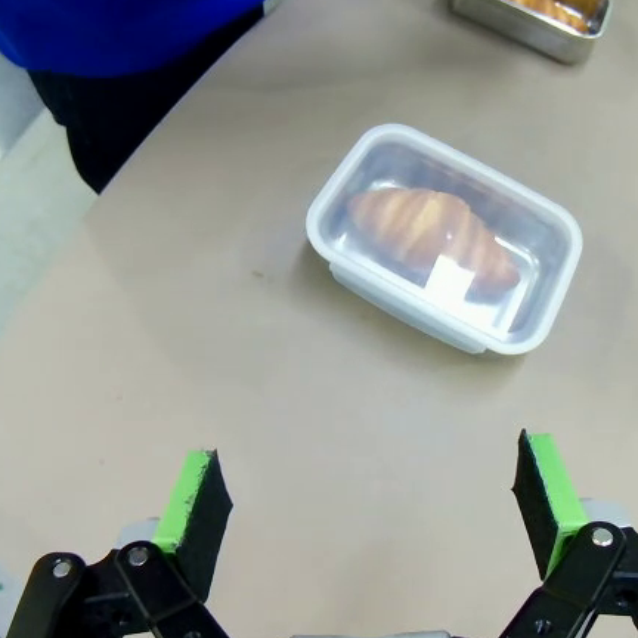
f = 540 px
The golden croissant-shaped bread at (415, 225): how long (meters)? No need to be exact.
around 0.13 meters

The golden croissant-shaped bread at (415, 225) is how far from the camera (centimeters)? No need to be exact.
around 41 centimeters

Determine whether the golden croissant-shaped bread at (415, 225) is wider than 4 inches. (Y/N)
N

